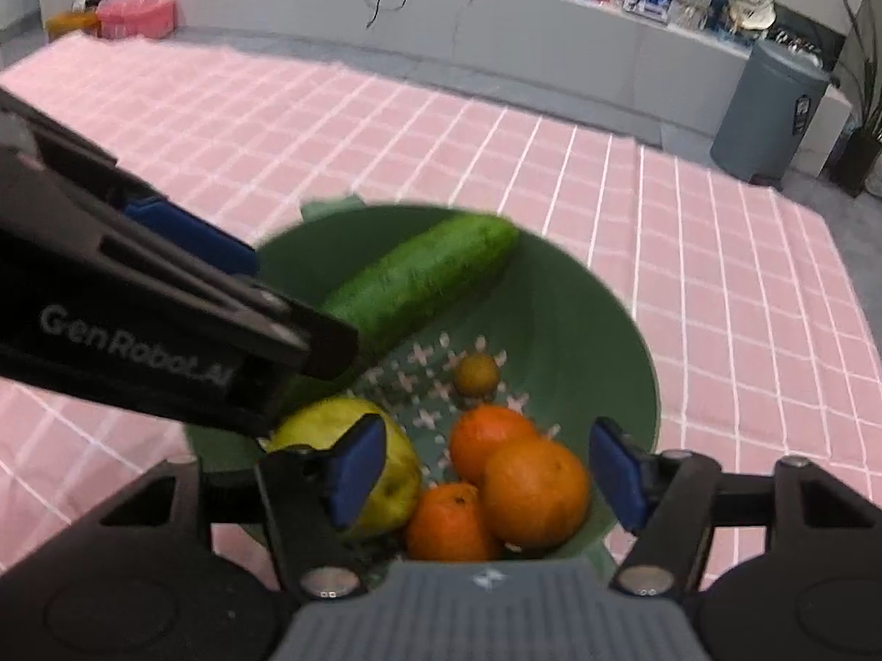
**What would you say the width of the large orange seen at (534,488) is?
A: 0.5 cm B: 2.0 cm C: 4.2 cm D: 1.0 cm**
C: 4.2 cm

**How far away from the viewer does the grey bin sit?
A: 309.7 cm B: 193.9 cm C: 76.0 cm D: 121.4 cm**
D: 121.4 cm

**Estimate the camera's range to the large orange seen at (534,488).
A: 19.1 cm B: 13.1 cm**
A: 19.1 cm

